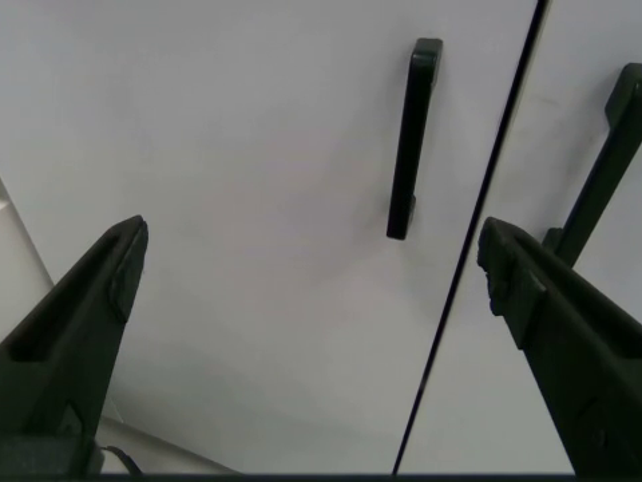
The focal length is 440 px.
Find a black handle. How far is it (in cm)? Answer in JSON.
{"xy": [425, 58], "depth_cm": 17.9}
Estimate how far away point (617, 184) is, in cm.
18.4
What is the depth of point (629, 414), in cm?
6.9
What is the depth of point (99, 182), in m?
0.343
